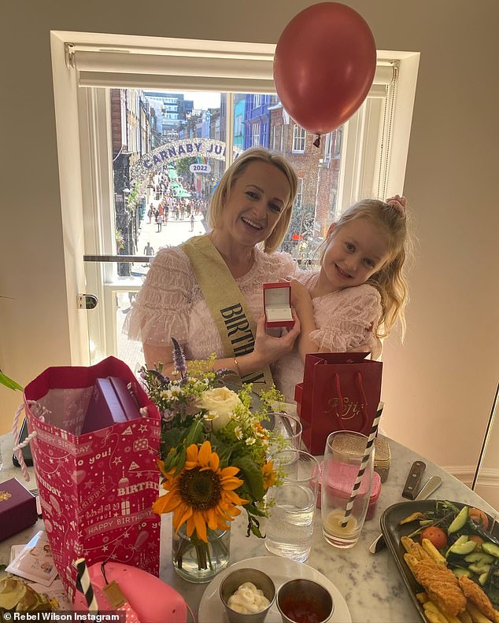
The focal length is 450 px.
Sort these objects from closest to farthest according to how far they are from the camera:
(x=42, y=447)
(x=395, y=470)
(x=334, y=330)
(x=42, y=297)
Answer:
(x=42, y=447)
(x=395, y=470)
(x=334, y=330)
(x=42, y=297)

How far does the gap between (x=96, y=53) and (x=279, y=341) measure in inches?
55.6

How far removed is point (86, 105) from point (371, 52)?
130 cm

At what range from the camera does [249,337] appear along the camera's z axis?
5.12 feet

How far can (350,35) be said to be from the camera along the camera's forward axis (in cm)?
121

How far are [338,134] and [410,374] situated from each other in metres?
1.19

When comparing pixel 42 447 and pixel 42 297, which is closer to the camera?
pixel 42 447

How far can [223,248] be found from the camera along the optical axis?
5.31 feet

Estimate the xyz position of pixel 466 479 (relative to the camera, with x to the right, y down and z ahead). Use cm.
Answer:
(108, 84, 225)

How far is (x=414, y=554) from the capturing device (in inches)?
29.4

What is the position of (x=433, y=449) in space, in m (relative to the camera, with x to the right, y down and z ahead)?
(0.90, 0.68, 2.21)

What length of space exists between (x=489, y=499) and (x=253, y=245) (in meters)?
1.69

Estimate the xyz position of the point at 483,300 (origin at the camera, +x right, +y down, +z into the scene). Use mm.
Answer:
(1050, -48, 2020)

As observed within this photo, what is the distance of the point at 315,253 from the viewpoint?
2217mm

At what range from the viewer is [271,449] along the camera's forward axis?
2.70 feet

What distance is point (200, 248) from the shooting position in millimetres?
1581

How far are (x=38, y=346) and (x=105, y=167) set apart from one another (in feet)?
2.83

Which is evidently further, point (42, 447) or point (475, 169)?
point (475, 169)

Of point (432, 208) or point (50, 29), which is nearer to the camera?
point (50, 29)

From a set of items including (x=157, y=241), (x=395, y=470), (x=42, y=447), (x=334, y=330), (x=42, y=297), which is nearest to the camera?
(x=42, y=447)

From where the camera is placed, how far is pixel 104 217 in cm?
212

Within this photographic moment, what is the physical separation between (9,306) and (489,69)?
84.7 inches

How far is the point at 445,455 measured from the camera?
7.27 feet
